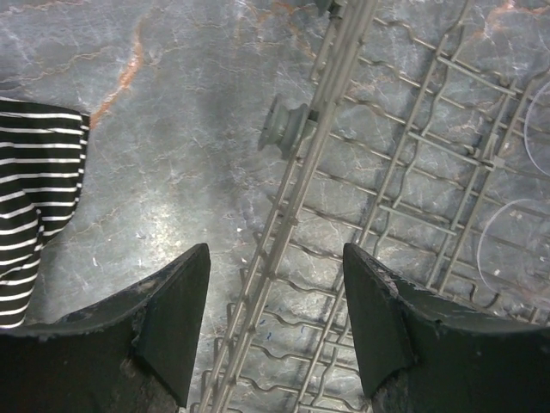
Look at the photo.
How far apart are the jaw tips and the black-and-white striped cloth seen at (34, 198) (cm)? No need to be exact. 17 cm
